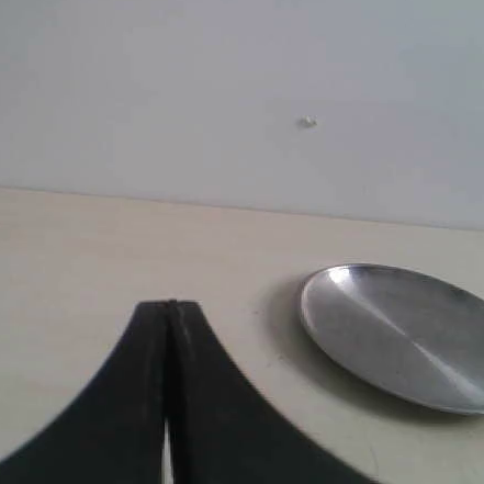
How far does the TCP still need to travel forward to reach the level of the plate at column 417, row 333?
about 0.313 meters

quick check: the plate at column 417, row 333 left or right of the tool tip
right

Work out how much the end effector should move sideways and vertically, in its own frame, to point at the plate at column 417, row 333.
0.224 meters right, then 0.214 meters down

